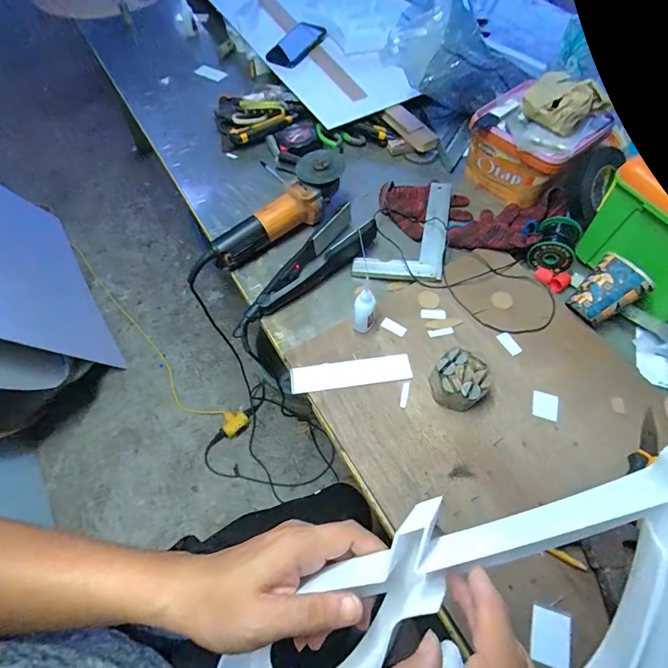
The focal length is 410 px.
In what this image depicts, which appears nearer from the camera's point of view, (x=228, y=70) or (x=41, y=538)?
(x=41, y=538)

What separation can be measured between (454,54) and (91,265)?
151.1 cm

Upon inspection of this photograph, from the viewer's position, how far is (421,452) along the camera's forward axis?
53.9cm

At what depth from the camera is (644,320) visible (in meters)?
0.628

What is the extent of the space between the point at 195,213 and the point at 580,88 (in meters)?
0.740

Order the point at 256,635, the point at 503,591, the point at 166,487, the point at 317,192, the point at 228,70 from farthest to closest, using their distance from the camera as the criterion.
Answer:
the point at 166,487 > the point at 228,70 > the point at 317,192 > the point at 503,591 > the point at 256,635

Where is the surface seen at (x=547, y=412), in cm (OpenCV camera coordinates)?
(29.3, 10.8, 55.8)

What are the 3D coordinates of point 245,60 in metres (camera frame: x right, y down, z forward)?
(-0.229, -0.706, 1.052)

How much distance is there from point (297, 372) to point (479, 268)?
1.161 ft

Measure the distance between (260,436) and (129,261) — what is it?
0.924 m

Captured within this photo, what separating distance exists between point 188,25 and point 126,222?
89.2 centimetres

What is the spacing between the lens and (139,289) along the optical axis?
156.2cm

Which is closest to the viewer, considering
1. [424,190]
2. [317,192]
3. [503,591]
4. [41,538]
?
[41,538]

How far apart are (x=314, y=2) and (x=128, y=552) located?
4.224 ft

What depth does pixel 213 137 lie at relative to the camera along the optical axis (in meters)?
0.899

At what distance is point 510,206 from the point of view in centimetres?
76.3

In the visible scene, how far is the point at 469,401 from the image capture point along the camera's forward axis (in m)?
0.533

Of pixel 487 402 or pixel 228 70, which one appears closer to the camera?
pixel 487 402

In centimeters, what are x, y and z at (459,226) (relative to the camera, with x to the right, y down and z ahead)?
(23.2, -19.8, 75.0)

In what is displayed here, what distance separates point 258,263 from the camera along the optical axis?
72.3 cm

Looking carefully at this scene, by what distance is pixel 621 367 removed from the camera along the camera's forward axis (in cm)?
59.0

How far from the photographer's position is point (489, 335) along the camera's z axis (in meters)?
0.621

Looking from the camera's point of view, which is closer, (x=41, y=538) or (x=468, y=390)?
(x=41, y=538)
